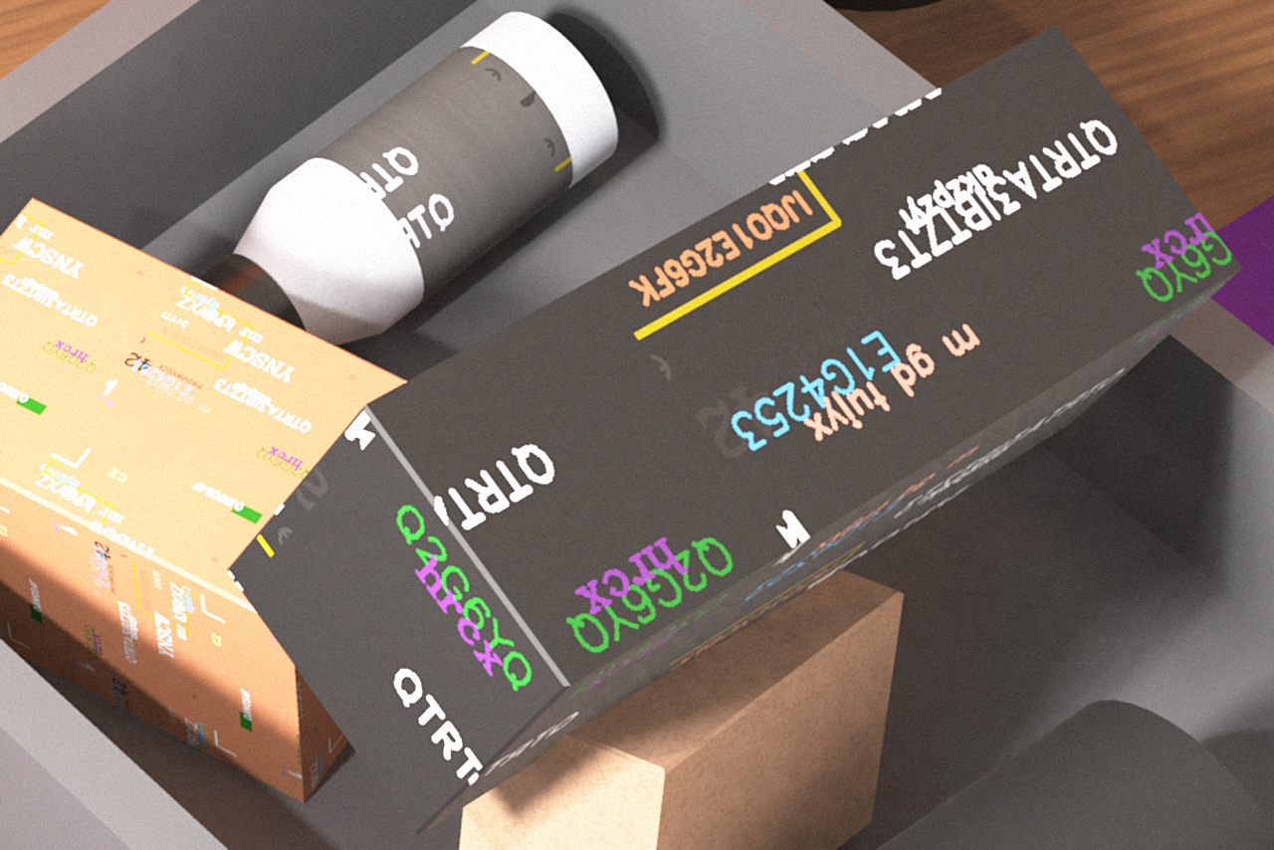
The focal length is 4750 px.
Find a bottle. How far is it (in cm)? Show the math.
Location: (424, 184)
Opposite edges: (356, 124), (466, 267)
Span in pixels = √((466 - 356)² + (267 - 124)²) = 180 px
Real span ≈ 4.2 cm
Distance from the camera = focal length · real span / span in pixels = 4750 · 4.2 / 180 = 110.8 cm
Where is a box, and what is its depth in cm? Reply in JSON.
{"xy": [724, 743], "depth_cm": 95.1}
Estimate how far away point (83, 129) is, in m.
1.076
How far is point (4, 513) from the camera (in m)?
1.013
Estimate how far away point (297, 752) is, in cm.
102.4
